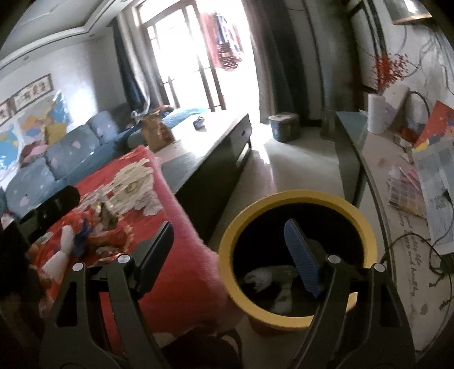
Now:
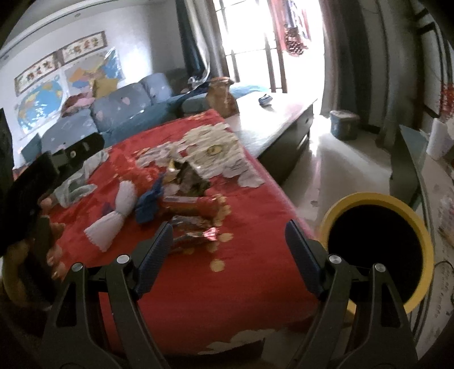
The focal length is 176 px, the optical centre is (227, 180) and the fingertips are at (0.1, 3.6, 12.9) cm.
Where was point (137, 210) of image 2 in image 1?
[74, 247]
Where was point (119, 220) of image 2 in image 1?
[64, 256]
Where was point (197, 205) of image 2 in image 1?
[107, 237]
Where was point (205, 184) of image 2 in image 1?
[115, 219]
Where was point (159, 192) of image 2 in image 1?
[86, 230]
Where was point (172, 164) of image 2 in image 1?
[99, 206]
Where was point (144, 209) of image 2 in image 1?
[77, 245]
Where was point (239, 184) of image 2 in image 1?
[144, 214]
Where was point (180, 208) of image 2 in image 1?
[99, 241]
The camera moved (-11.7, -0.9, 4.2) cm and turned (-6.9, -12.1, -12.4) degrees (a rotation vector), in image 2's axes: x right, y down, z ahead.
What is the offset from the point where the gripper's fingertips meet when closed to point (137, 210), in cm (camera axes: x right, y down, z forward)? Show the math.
Match in image 1: (74, 247)
Lens distortion: too large to triangulate
Estimated depth ≈ 23.7 cm
Right of the camera ≈ -13.5 cm
Down from the camera ≈ 4.5 cm
Offset = (right, down, depth) - fingertips = (-13.5, 4.5, 23.7) - (0.1, 3.6, 12.9) = (-13.6, 0.9, 10.8) cm
Would closing now pinch that exact spot? no
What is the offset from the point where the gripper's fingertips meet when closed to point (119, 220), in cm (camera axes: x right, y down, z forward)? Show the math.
Match in image 1: (64, 256)
Lens distortion: too large to triangulate
Estimated depth ≈ 24.3 cm
Right of the camera ≈ -17.8 cm
Down from the camera ≈ 6.4 cm
Offset = (right, down, depth) - fingertips = (-17.8, 6.4, 24.3) - (0.1, 3.6, 12.9) = (-17.9, 2.8, 11.4) cm
Would closing now pinch that exact spot? no
